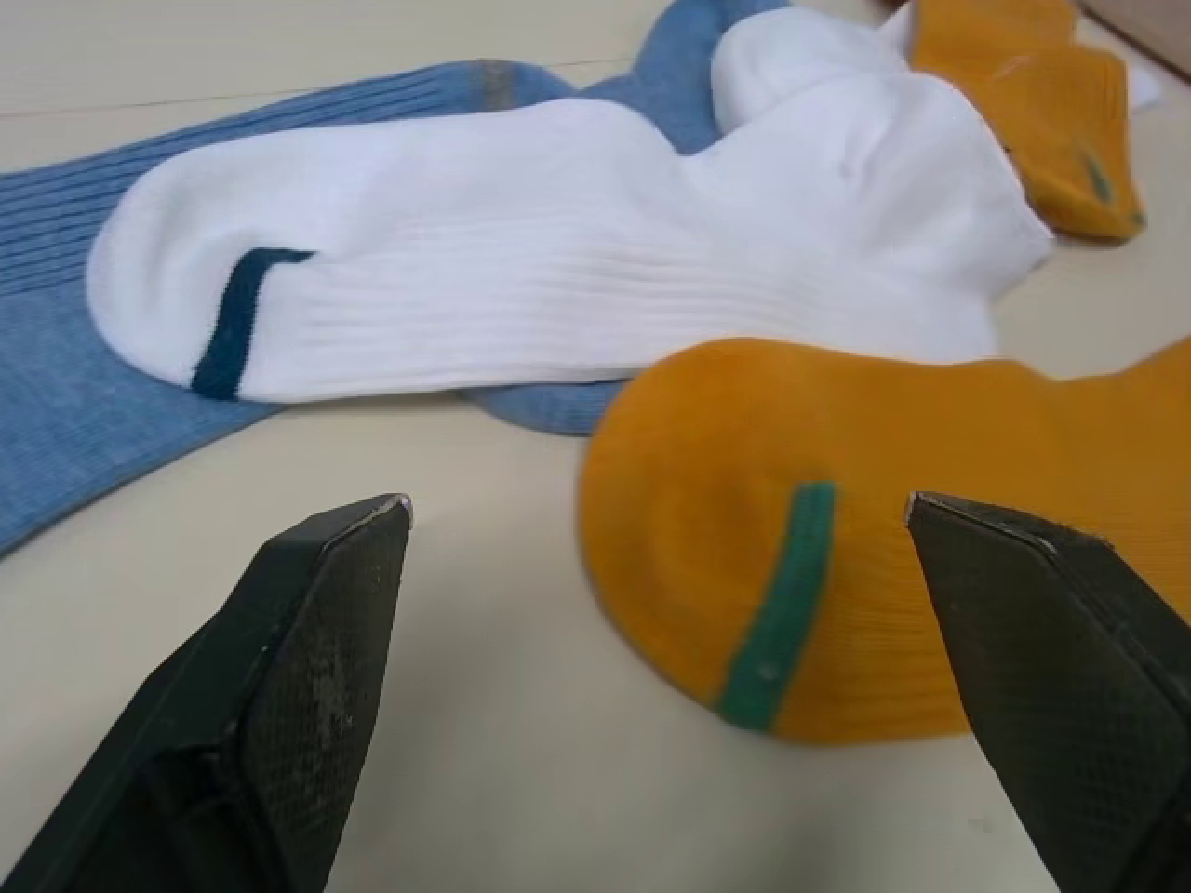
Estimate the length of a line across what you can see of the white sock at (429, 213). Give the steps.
Actual span ~ 21.3 cm
Edge pixels: (101, 233), (1015, 178)
Apparent span = sqrt((1015 - 101)**2 + (233 - 178)**2) = 916 px
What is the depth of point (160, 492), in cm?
11.7
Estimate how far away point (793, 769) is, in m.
0.119
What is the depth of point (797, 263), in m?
0.180
